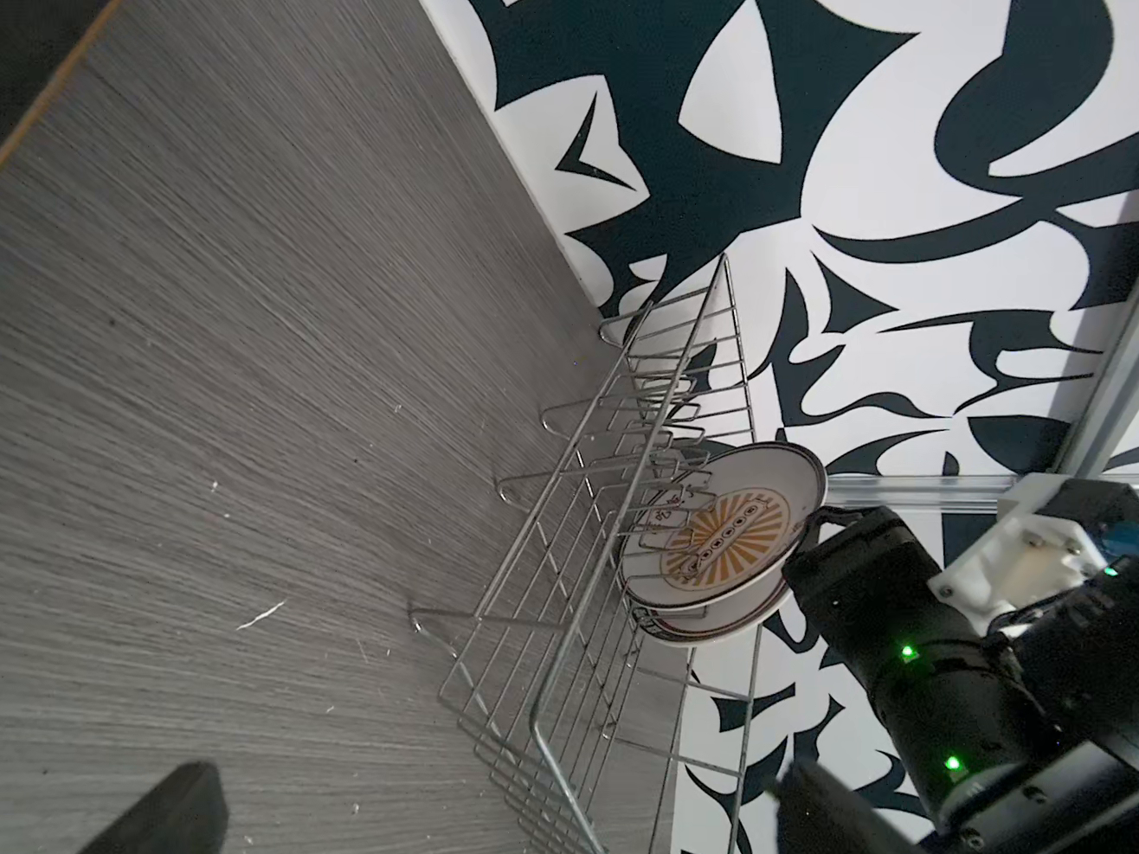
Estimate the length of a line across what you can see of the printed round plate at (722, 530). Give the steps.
Physical size ≈ 18.9 cm
Opposite edges: (621, 558), (823, 495)
Apparent size = √((823 − 621)² + (558 − 495)²) = 212 px
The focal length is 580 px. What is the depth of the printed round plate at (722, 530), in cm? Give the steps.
Depth = focal length × physical size / apparent size = 580 × 18.9 / 212 = 51.7 cm
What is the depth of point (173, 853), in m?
0.083
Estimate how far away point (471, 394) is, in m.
0.382
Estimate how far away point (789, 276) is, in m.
0.528
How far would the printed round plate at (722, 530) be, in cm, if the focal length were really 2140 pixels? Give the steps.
Depth = focal length × physical size / apparent size = 2140 × 18.9 / 212 = 190.8 cm
